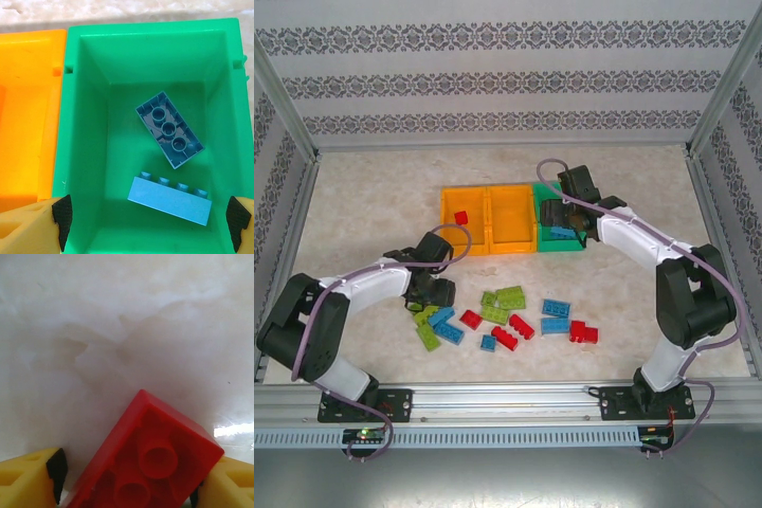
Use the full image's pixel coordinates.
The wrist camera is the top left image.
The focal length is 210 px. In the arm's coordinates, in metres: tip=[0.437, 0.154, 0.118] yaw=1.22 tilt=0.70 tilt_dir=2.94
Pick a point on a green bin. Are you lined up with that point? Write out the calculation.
Green bin: at (152, 29)
Going straight down, the gripper lands at: (159, 196)
Offset right in the picture ≈ 0.001 m
Offset up in the picture ≈ 0.116 m
Picture right, in the arm's axes = (cos(yaw), sin(yaw)) = (cos(1.22), sin(1.22)) = (0.344, 0.939)
Picture up, in the arm's axes = (-sin(yaw), cos(yaw)) = (-0.939, 0.344)
Move = offset right * picture right + offset up * picture up = 0.001 * (0.344, 0.939) + 0.116 * (-0.939, 0.344) = (-0.109, 0.041) m
New position = tip + move = (0.437, 0.154) + (-0.109, 0.041) = (0.328, 0.195) m
Length of the move = sqrt((-0.109)^2 + 0.041^2) = 0.116 m
Lined up (within 0.02 m)? 0.116 >= 0.02, so no
